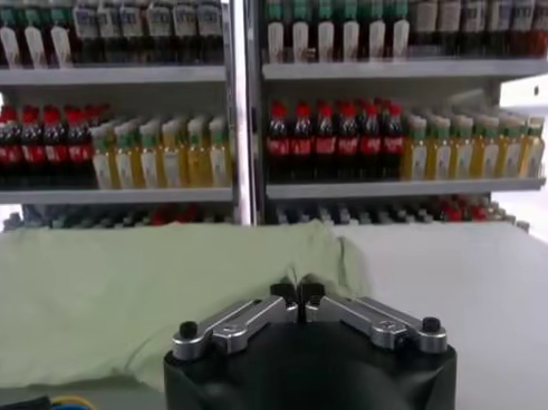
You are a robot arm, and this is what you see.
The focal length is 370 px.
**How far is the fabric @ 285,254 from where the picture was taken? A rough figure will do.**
21 in

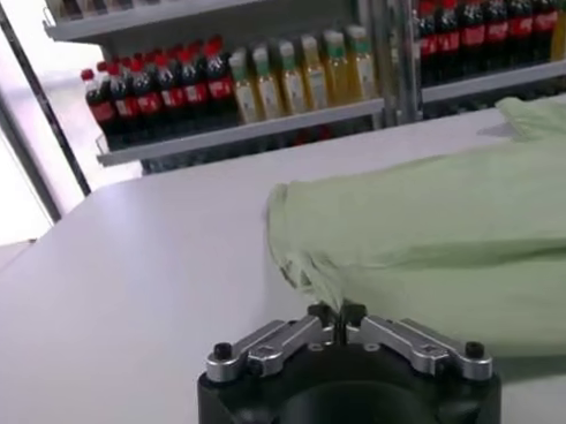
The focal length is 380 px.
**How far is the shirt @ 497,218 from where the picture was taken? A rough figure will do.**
14 in

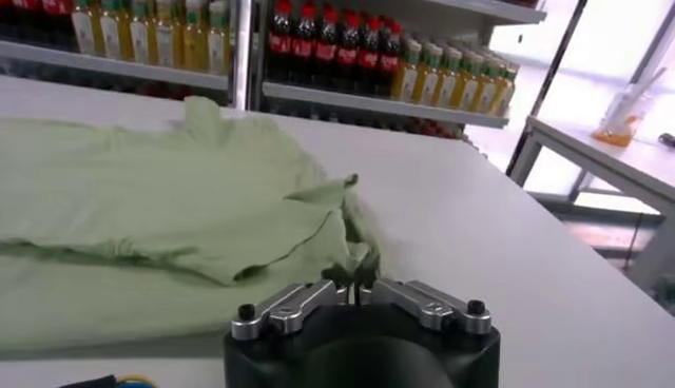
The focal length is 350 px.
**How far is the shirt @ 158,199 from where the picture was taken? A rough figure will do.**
13 in

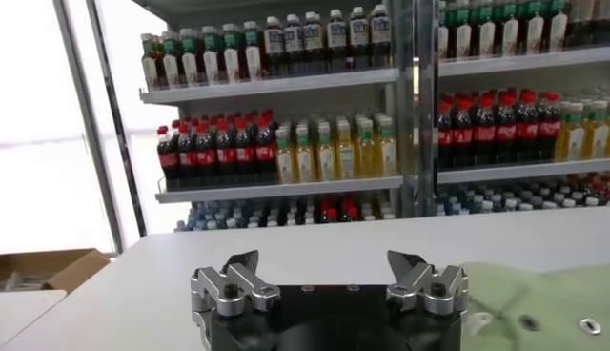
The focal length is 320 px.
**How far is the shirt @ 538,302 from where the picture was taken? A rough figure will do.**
14 in

